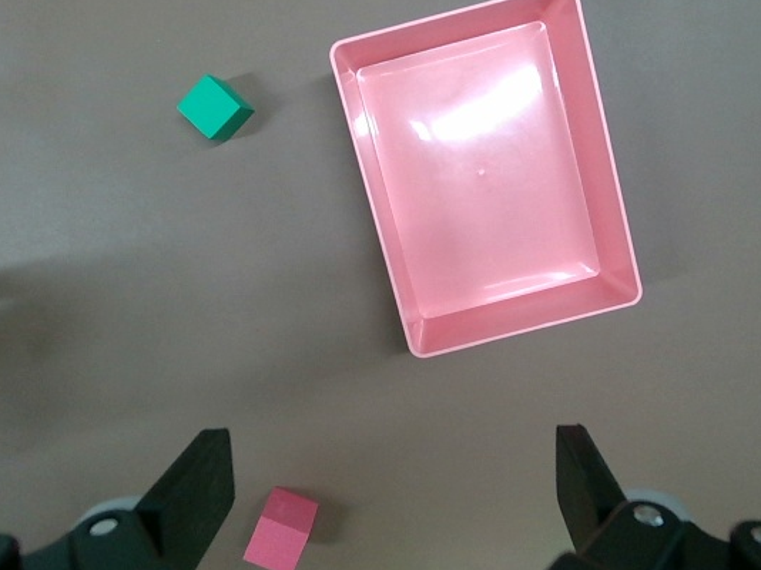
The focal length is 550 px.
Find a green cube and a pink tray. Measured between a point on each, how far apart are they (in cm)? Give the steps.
Green cube: pixel (214, 106), depth ≈ 57.4 cm
Pink tray: pixel (473, 103), depth ≈ 62.2 cm
Difference in the image plane ≈ 27.5 cm
Depth difference = 62.2 − 57.4 = 4.8 cm
Total distance = √(difference in the image plane² + depth difference²) = √(27.5² + 4.8²) = 27.9 cm
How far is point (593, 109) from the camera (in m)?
0.54
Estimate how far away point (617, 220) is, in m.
0.56
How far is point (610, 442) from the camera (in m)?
0.68
